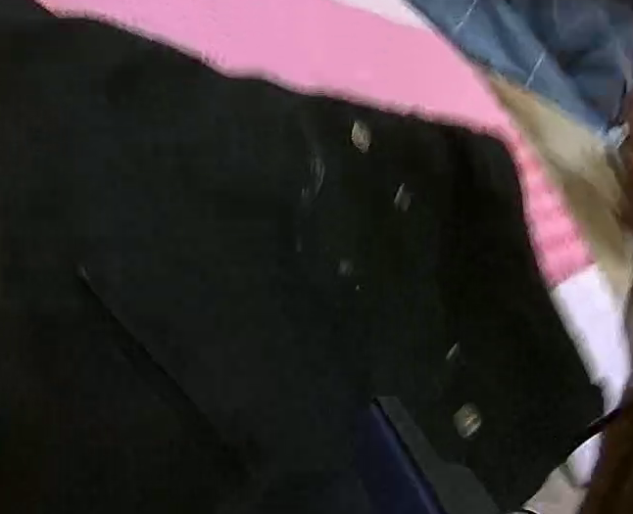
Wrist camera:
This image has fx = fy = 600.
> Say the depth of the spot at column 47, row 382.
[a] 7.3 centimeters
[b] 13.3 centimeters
b
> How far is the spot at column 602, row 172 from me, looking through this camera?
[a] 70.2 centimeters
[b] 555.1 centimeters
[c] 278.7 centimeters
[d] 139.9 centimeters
a
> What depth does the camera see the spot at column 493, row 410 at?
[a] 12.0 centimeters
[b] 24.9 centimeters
b
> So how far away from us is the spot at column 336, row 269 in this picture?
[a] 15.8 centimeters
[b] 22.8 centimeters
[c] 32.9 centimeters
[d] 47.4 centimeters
b
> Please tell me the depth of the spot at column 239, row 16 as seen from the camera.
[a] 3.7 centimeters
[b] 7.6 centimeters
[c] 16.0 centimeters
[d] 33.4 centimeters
d
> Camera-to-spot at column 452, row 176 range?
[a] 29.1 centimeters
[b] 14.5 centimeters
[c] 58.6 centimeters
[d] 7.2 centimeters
a
